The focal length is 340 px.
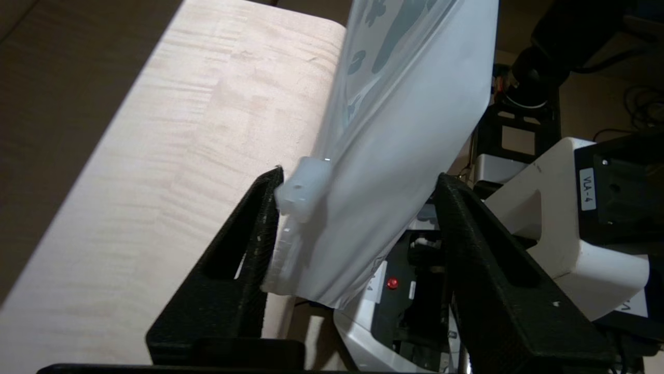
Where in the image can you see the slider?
(303, 187)

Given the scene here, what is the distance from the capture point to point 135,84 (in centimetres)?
34.5

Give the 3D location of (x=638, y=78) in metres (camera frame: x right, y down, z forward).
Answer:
(1.356, -0.508, 1.471)

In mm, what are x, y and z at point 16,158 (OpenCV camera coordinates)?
(-283, -31, 300)

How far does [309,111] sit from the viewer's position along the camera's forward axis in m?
0.35

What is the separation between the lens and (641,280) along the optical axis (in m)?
0.27

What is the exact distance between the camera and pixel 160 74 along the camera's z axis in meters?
0.35

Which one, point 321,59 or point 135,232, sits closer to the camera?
point 135,232

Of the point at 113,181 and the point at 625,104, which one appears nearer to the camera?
the point at 113,181

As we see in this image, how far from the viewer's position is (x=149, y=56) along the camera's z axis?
360mm

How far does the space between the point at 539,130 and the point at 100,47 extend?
679 millimetres

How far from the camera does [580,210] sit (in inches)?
11.13

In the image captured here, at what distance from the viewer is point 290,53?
0.38 m

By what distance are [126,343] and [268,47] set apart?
12.56 inches

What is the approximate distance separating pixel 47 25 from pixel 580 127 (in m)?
1.68

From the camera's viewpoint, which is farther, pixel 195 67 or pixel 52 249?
pixel 195 67

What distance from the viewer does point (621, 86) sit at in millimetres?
1486

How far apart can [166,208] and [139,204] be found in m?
0.02
